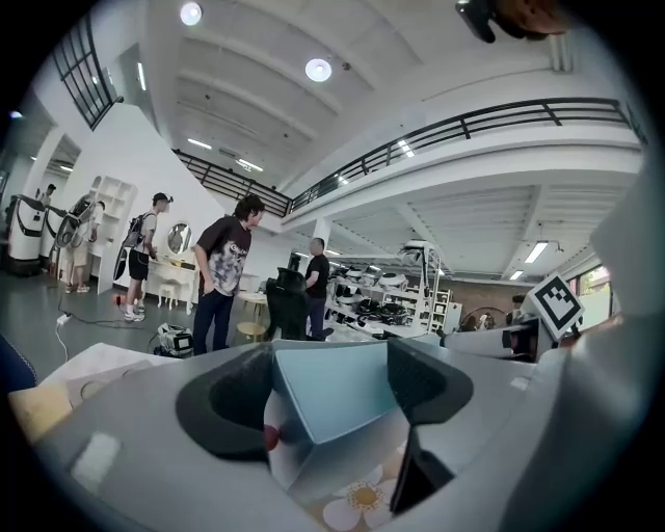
### Distance of the surface at (324,225) relative to the surface at (373,137)? (Unit: feet)
about 10.7 feet

### What's the camera-distance offset of the surface at (373,137) beyond the surface at (324,225)? (Unit: feet)
about 2.0 feet

### Estimate the distance that separates the surface at (376,278) and the surface at (190,291). (Unit: feet)
about 10.0 feet

### What distance is the surface at (345,173) from the camera at? (Unit: feet)
about 10.8 feet

